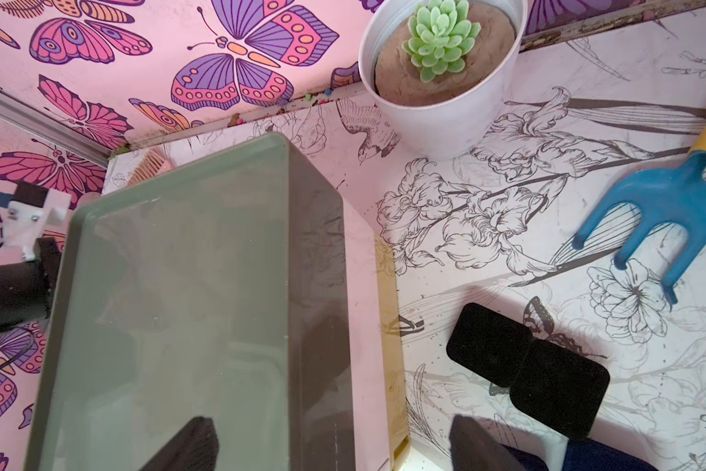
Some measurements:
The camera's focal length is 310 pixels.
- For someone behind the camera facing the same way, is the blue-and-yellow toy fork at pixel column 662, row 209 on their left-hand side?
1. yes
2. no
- 2. no
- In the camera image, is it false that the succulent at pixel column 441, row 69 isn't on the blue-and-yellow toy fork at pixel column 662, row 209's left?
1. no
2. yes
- 2. yes
